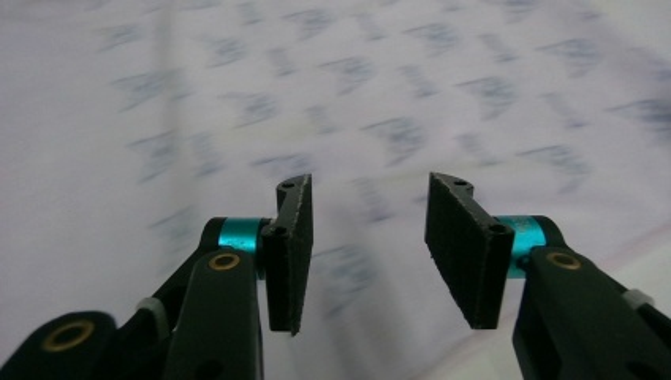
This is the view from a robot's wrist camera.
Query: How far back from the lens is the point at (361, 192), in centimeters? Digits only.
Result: 16
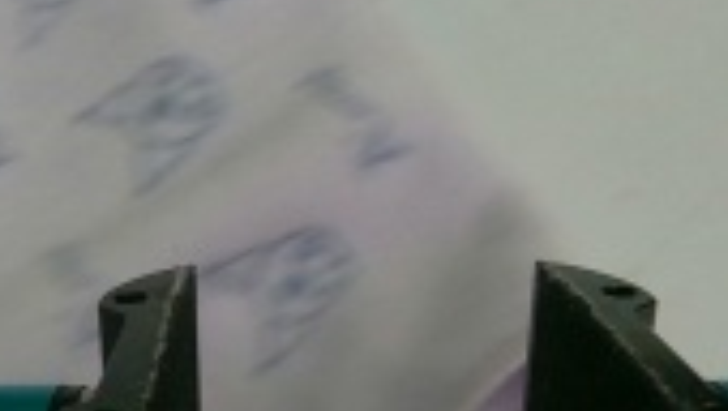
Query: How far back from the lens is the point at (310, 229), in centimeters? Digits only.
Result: 18
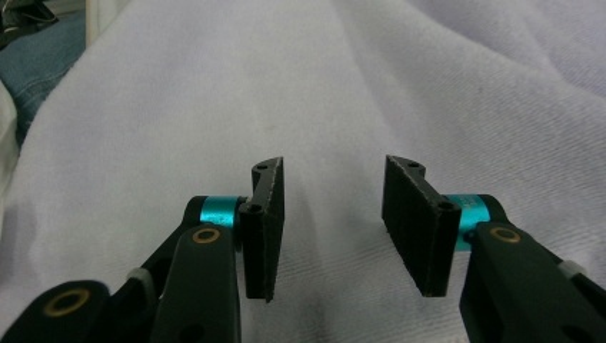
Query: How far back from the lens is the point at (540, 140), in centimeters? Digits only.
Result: 14
